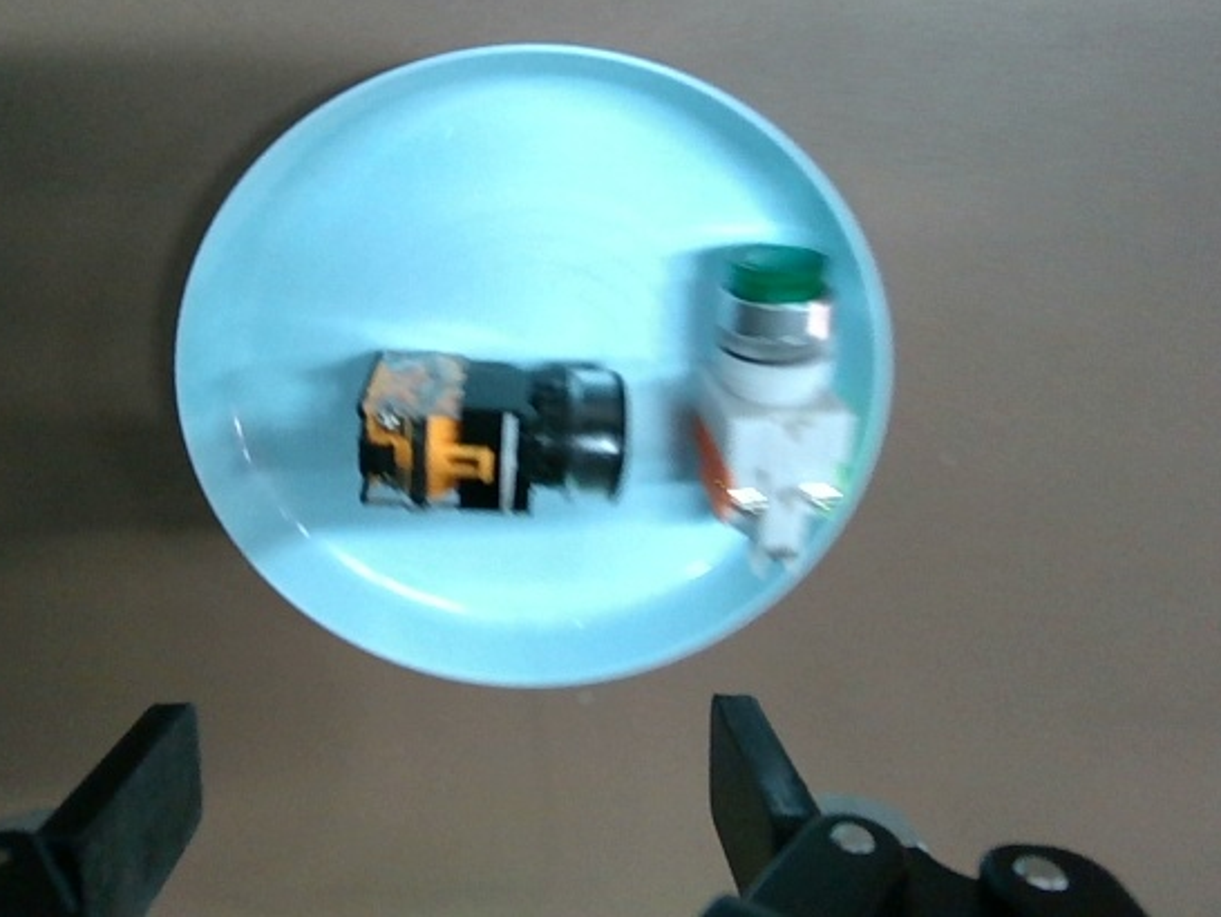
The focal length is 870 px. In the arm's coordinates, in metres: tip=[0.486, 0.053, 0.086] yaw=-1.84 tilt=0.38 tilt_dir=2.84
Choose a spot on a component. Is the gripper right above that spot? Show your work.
Component: at (466, 435)
Going straight down, the gripper lands at: (475, 523)
Gap right in the image ≈ -0.002 m
Gap up in the image ≈ 0.024 m
Image right, in the arm's axes = (cos(yaw), sin(yaw)) = (cos(-1.84), sin(-1.84)) = (-0.266, -0.964)
Image up, in the arm's axes = (-sin(yaw), cos(yaw)) = (0.964, -0.266)
Move = gap right × image right + gap up × image up = -0.002 × (-0.266, -0.964) + 0.024 × (0.964, -0.266) = (0.024, -0.004) m
Target = tip + move = (0.486, 0.053) + (0.024, -0.004) = (0.510, 0.049) m
Distance to move = √(0.024² + (-0.004)²) = 0.024 m
Lined up (within 0.02 m)? 0.024 ≥ 0.02, so no
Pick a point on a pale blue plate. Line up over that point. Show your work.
Pale blue plate: at (515, 202)
Going straight down, the gripper lands at: (475, 523)
Gap right in the image ≈ 0.011 m
Gap up in the image ≈ 0.074 m
Image right, in the arm's axes = (cos(yaw), sin(yaw)) = (cos(-1.84), sin(-1.84)) = (-0.266, -0.964)
Image up, in the arm's axes = (-sin(yaw), cos(yaw)) = (0.964, -0.266)
Move = gap right × image right + gap up × image up = 0.011 × (-0.266, -0.964) + 0.074 × (0.964, -0.266) = (0.068, -0.030) m
Target = tip + move = (0.486, 0.053) + (0.068, -0.030) = (0.554, 0.023) m
Distance to move = √(0.068² + (-0.030)²) = 0.074 m
Already lined up (within 0.02 m)? 0.074 ≥ 0.02, so no
